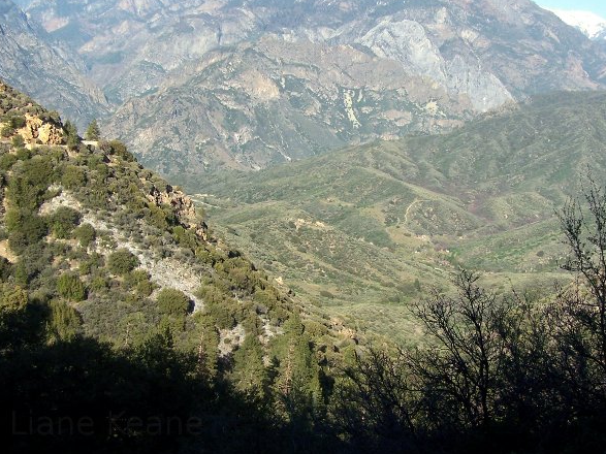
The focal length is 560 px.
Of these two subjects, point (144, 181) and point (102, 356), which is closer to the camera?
point (102, 356)

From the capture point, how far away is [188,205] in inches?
2529

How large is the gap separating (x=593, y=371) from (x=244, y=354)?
2717 cm

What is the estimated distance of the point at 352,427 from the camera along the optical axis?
2159 cm

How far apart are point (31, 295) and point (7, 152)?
1519cm

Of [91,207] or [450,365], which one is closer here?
[450,365]

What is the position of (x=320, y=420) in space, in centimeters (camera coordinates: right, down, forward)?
(82, 866, 2548)

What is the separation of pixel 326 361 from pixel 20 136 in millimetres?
33760

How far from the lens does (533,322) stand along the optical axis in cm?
2400

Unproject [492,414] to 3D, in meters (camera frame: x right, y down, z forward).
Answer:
(7.30, 7.19, 21.31)

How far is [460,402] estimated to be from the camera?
2129 cm

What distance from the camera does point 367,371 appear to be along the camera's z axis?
24108mm

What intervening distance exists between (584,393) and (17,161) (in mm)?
46780

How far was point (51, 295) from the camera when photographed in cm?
4286

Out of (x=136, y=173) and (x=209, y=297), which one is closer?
(x=209, y=297)

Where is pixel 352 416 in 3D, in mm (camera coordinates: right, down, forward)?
(2016, 7595, 22730)

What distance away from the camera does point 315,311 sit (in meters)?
74.9

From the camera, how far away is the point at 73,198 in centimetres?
4897

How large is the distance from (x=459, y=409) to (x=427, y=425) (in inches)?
67.0

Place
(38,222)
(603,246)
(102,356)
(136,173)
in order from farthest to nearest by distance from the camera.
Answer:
(136,173) > (38,222) > (102,356) > (603,246)

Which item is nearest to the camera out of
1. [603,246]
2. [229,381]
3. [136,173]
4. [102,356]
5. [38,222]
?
[603,246]

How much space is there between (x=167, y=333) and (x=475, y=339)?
2529 centimetres

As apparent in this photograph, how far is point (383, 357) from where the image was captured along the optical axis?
27.8 metres
